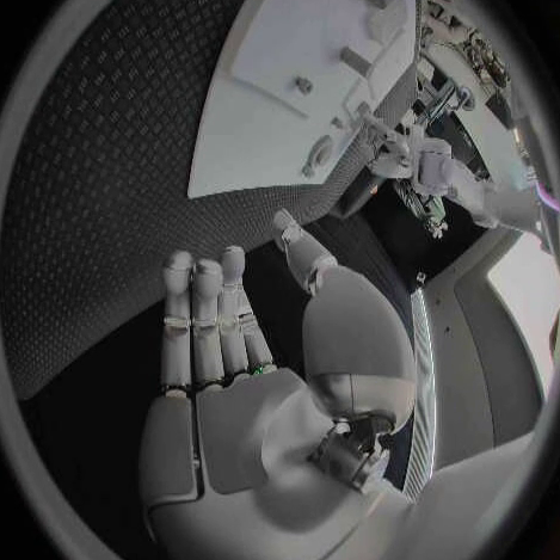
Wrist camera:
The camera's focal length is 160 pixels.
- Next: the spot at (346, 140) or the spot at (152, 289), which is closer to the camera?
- The spot at (152, 289) is nearer the lens.
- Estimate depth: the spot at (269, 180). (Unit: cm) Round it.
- 25cm.
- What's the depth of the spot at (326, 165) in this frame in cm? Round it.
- The camera is 35cm from the spot at (326, 165).
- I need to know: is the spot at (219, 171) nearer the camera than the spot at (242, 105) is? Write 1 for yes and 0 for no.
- 0
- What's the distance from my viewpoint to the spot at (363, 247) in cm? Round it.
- Maybe 207cm.
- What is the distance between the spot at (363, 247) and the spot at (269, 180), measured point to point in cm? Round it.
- Approximately 219cm.
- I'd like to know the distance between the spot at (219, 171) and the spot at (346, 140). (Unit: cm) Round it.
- Straight line: 32cm.
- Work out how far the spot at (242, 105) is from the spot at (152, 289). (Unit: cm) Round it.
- Straight line: 25cm.
